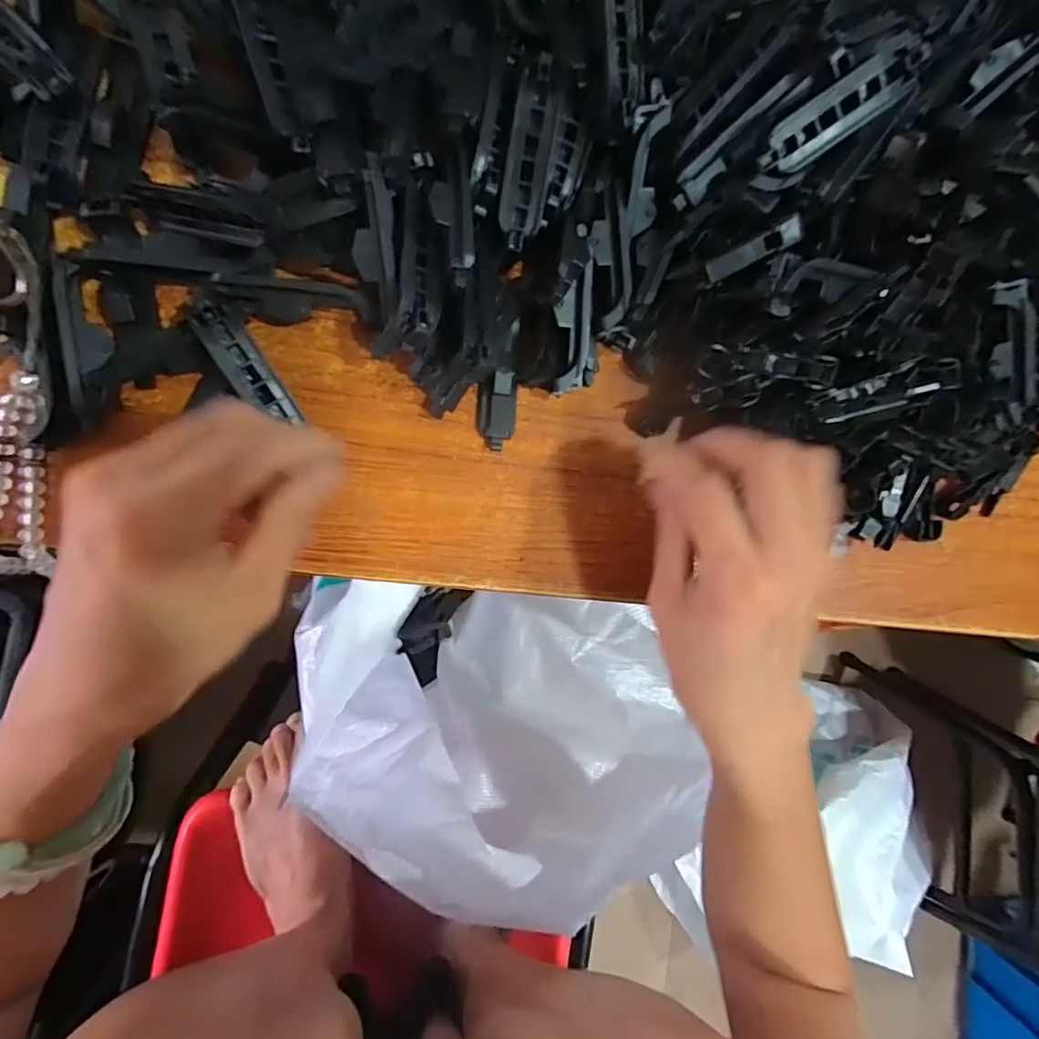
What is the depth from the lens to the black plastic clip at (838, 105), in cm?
21.4
